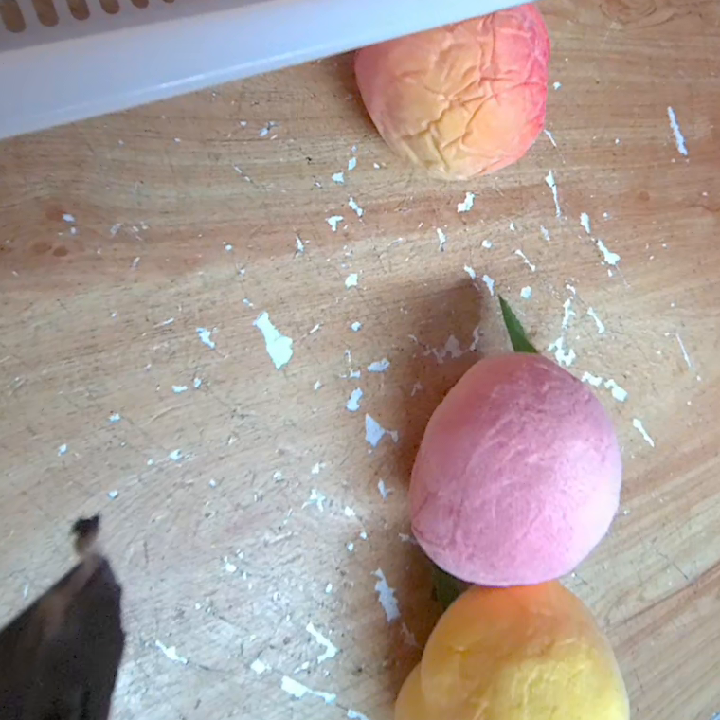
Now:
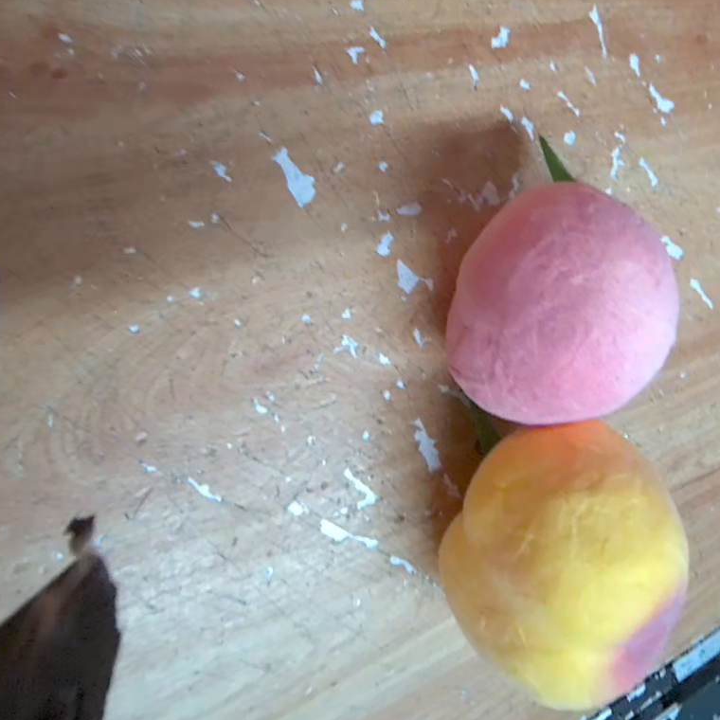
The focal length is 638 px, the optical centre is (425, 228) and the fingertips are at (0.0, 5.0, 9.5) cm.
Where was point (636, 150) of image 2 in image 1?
[585, 300]
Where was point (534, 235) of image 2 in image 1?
[494, 413]
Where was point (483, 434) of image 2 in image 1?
[440, 584]
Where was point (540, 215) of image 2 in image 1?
[499, 392]
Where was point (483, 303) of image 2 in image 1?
[447, 474]
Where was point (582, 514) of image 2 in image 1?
[532, 682]
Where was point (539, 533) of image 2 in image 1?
[493, 700]
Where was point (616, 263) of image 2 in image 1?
[567, 443]
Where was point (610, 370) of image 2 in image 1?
[561, 543]
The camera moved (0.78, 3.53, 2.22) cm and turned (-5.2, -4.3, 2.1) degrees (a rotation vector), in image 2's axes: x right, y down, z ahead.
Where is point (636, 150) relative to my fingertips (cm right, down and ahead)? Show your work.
Match in image 1: (585, 300)
Lens distortion: small, but non-square pixels can throw off triangulation
Estimated depth ≈ 29.2 cm
Right of the camera ≈ 9.6 cm
Down from the camera ≈ -3.3 cm
Offset = (right, down, depth) − fingertips = (9.6, -3.3, 29.2) − (0.0, 5.0, 9.5) = (9.6, -8.3, 19.7) cm
If I closed now, would that point be between the fingertips? no
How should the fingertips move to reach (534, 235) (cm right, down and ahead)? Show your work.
Match in image 1: (494, 413)
Lens distortion: small, but non-square pixels can throw off triangulation
Estimated depth ≈ 19.2 cm
Right of the camera = (x − centre x) × depth / focal length = (534 − 425) × 19.2 / 638 = 3.3 cm
Down from the camera = (y − centre y) × depth / focal length = (235 − 228) × 19.2 / 638 = 0.2 cm
Offset = (right, down, depth) − fingertips = (3.3, 0.2, 19.2) − (0.0, 5.0, 9.5) = (3.3, -4.8, 9.7) cm
If I closed now, would that point be between the fingertips? no
